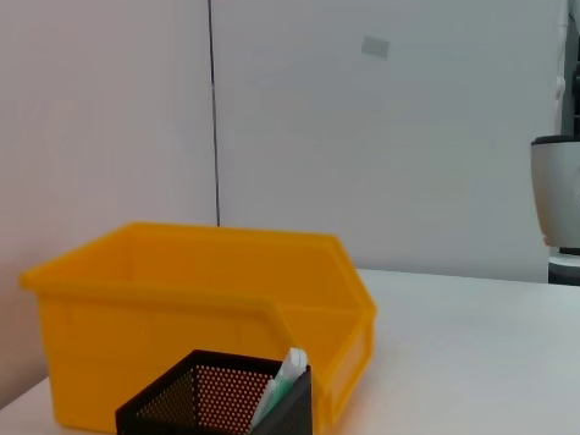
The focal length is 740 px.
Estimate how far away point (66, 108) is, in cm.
64.2
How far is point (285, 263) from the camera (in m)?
0.60
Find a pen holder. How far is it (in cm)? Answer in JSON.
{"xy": [219, 408], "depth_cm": 41.6}
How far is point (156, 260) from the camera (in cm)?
62.2
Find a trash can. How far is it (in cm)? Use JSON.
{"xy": [195, 313], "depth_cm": 48.1}
